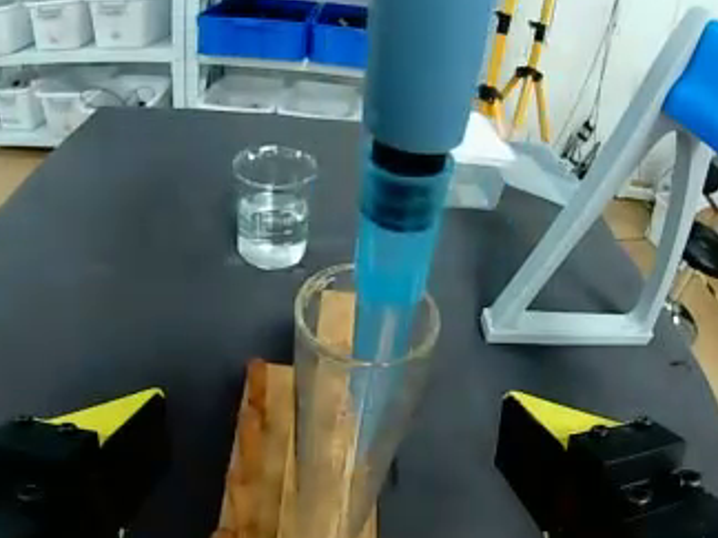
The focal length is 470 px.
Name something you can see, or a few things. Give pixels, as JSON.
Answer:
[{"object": "clear test tube", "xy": [349, 450]}]

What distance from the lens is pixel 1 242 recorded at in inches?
13.64

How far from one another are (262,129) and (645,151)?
47.3 cm

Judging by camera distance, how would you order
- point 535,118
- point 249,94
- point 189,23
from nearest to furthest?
point 189,23 → point 249,94 → point 535,118

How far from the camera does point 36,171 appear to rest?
0.44m

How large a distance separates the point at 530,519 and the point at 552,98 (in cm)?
245.9

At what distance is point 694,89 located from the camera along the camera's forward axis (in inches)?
7.84

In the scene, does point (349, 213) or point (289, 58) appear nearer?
point (349, 213)

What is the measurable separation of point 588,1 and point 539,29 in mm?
679

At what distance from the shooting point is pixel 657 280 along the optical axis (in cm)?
32.5

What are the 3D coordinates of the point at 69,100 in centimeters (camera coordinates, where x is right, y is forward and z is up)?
(-123.1, 162.3, 70.0)

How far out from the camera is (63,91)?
169.4cm

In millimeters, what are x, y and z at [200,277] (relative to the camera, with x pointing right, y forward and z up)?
(-126, 359, -8)

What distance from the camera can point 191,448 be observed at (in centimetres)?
24.8

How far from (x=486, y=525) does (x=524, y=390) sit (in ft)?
0.36

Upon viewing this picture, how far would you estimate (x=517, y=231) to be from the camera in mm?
475

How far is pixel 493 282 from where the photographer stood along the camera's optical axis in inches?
15.93

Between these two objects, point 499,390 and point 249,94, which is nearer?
point 499,390
